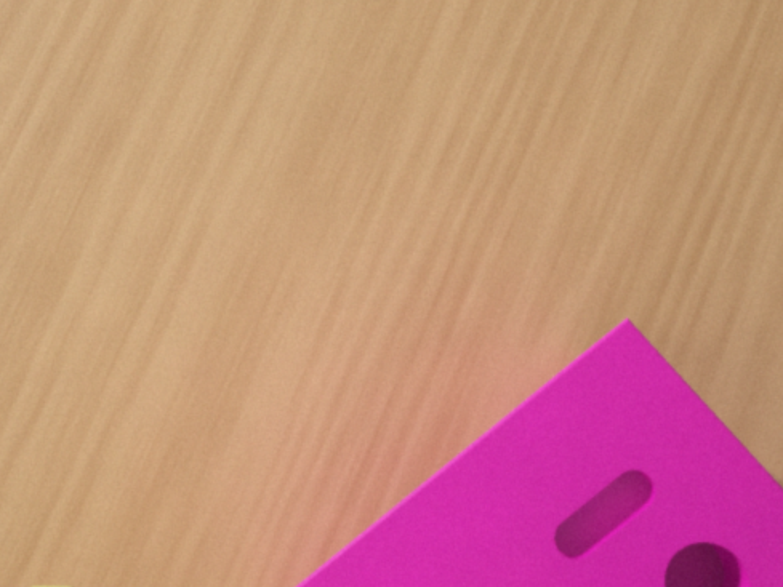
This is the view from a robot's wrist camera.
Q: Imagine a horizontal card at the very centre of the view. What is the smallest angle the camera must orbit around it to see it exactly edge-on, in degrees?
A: About 77°
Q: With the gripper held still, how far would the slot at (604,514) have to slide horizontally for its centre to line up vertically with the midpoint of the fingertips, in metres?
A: About 0.04 meters
